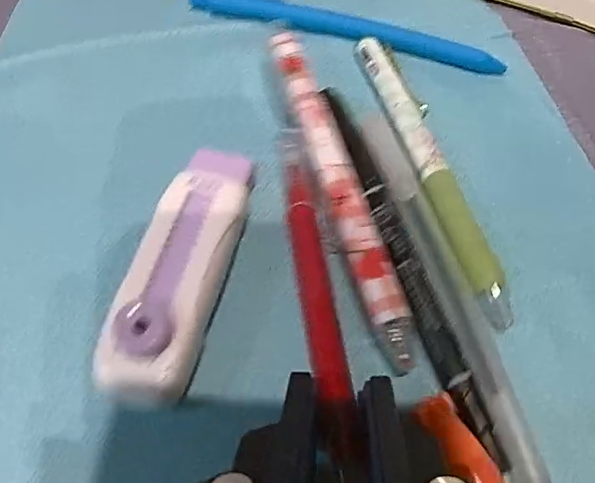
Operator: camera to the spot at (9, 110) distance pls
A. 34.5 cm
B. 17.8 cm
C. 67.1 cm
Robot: B
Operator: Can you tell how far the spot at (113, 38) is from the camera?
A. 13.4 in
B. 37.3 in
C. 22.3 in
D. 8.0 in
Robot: D
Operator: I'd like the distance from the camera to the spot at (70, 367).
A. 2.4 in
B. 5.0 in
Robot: B
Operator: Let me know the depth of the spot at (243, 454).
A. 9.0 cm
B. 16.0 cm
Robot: A
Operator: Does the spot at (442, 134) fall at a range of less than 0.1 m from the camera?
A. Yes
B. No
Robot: B
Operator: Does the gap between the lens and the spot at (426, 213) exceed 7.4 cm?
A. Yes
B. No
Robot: A
